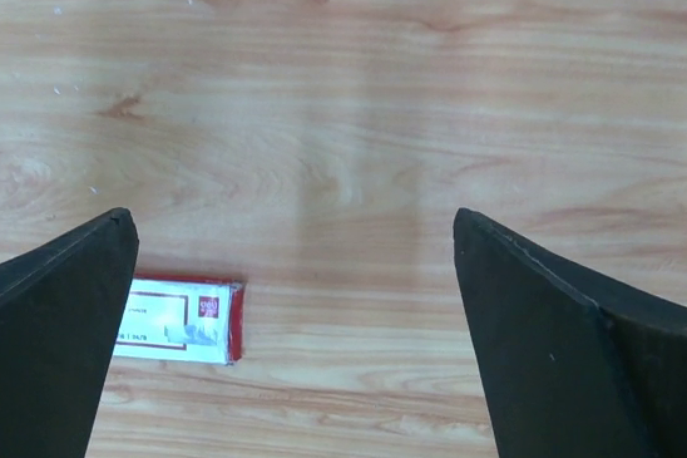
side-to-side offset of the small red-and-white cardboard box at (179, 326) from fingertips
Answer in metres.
About 0.049 m left.
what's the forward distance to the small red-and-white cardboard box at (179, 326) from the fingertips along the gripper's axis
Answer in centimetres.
It's 2.3 cm.
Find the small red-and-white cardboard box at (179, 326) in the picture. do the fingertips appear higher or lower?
In the picture, the fingertips appear higher than the small red-and-white cardboard box at (179, 326).
